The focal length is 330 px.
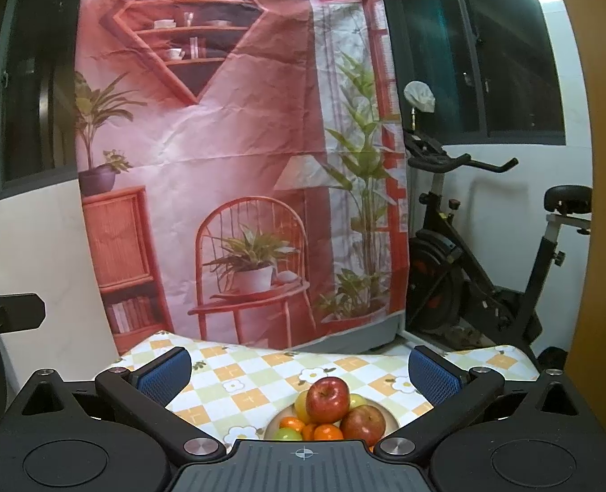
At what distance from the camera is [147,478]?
0.138 ft

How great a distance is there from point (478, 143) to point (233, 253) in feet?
4.373

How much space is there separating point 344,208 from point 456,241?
0.512 metres

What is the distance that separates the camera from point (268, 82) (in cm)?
106.0

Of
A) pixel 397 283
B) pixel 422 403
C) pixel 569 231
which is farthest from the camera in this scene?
pixel 397 283

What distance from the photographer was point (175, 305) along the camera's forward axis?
1.034m

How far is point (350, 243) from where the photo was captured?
131.7cm

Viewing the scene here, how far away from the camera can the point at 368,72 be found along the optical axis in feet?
4.045

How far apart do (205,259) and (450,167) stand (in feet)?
2.929

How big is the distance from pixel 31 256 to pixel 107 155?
606mm

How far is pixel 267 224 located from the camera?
1146 mm

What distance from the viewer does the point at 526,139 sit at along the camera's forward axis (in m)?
1.220

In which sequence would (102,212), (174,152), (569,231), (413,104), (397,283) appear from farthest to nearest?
(413,104) → (397,283) → (569,231) → (174,152) → (102,212)

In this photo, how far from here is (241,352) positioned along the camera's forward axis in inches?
28.32

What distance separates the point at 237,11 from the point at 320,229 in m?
0.879

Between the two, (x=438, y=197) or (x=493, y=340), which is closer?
(x=493, y=340)

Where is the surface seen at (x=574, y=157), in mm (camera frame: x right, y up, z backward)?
(1077, 378, -967)

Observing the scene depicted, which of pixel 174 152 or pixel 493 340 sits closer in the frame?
pixel 174 152

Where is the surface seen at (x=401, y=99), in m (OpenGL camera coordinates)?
(0.568, 0.861, -1.759)

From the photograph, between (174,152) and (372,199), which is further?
(372,199)

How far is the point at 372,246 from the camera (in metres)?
1.367

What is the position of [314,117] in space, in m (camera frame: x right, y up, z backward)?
(0.042, 0.474, -1.162)

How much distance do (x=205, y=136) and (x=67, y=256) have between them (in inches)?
29.15
